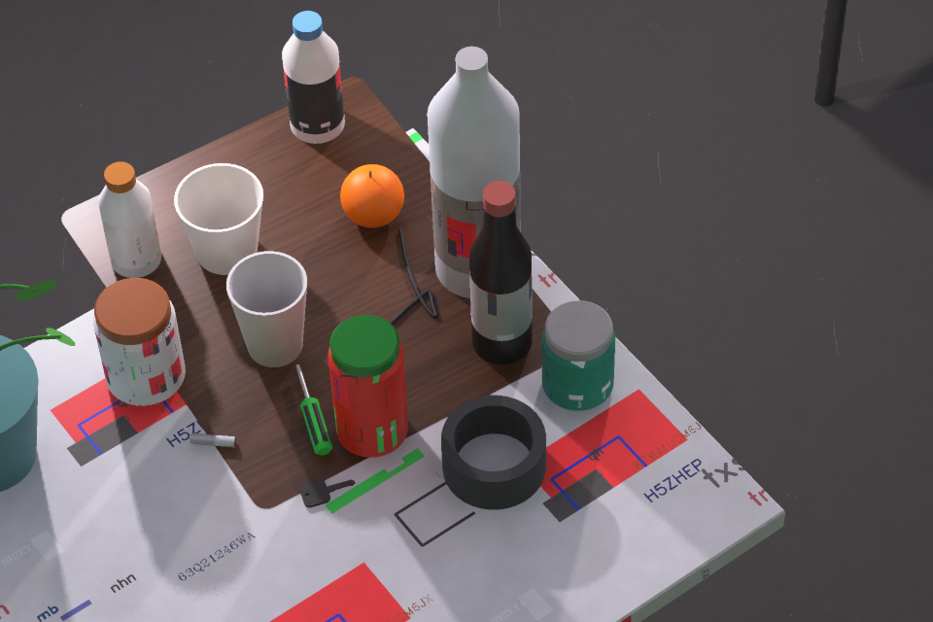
- Estimate the true distance between the bottle at (x=501, y=281) and the cup at (x=221, y=214). (Unit: m) No need to be exact.
- Roughly 0.4m in a straight line.
- Camera-to-pixel (x=4, y=471) range? (Unit: m) No need to be exact.
- Estimated at 2.5m.
- From this vantage point, how far off is the battery at (x=213, y=440)? (Unit: m) No need to be exact.
- 2.6m.
